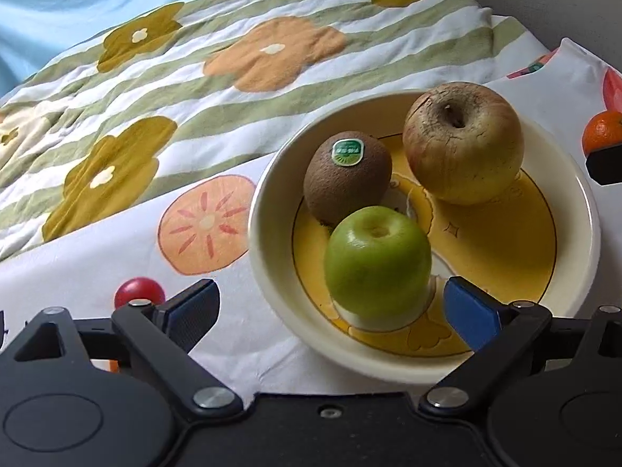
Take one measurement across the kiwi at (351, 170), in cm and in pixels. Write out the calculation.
Actual span ≈ 5.7 cm
Edges: (304, 196), (388, 151)
Span in pixels = √((388 − 304)² + (196 − 151)²) = 95 px
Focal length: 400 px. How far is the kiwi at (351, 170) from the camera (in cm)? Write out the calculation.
Depth = focal length × actual span / span in pixels = 400 × 5.7 / 95 = 24.0 cm
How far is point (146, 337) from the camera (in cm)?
8.1
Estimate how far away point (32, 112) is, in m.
0.81
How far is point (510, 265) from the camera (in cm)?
20.7
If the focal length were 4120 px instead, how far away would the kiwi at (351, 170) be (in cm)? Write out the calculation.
Depth = focal length × actual span / span in pixels = 4120 × 5.7 / 95 = 247.2 cm
